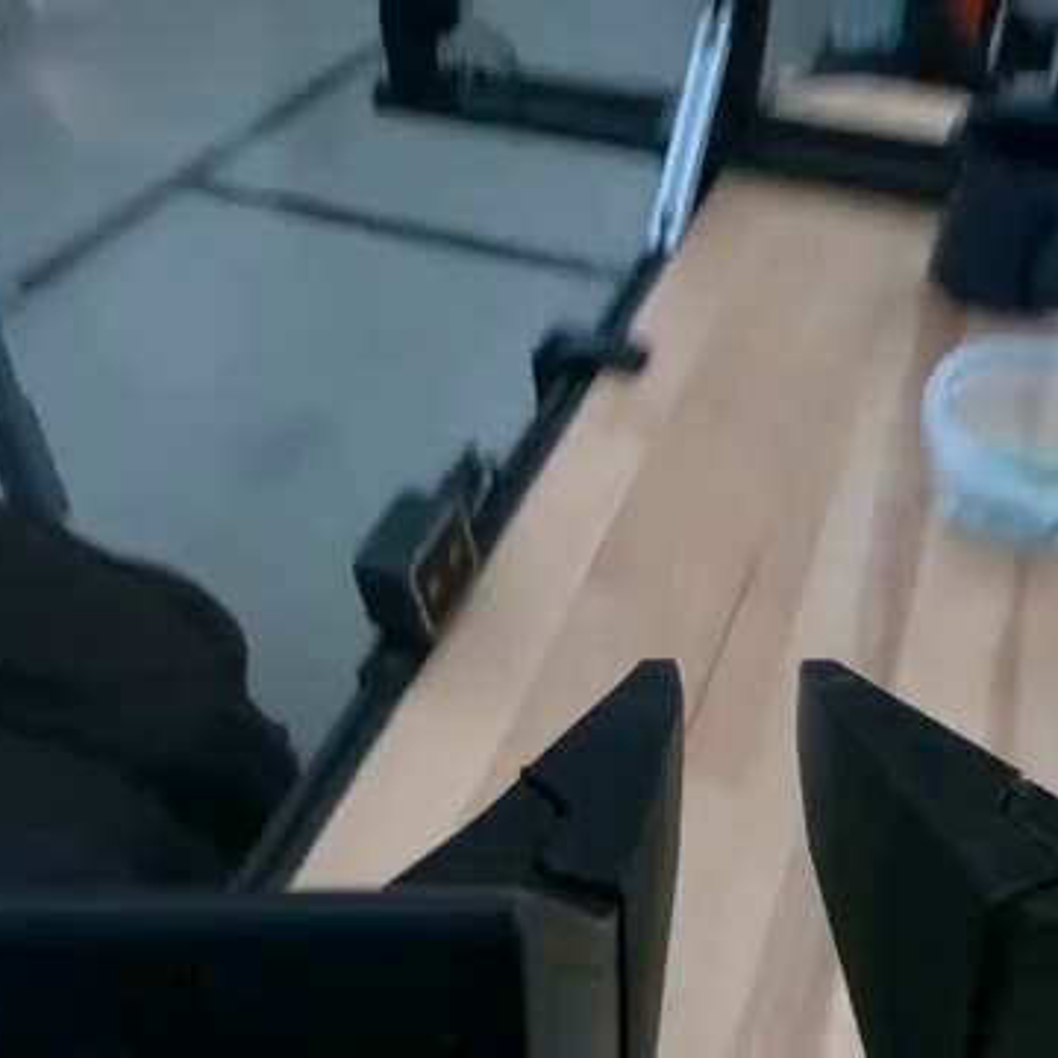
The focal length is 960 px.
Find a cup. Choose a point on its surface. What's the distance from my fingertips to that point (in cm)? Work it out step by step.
Where the fingertips would meet: pixel (735, 703), depth ≈ 10.9 cm
Cup: pixel (1038, 160), depth ≈ 53.5 cm
Ahead = object depth - fingertip depth = 53.5 - 10.9 = 42.6 cm
Right of the fingertips ≈ 21.3 cm
Down from the fingertips ≈ -23.3 cm
Straight-line distance = √(ahead² + right² + down²) = √(42.6² + 21.3² + (-23.3)²) = 53.0 cm
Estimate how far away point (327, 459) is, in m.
1.654
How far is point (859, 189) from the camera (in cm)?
65.8
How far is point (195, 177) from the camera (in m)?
2.400
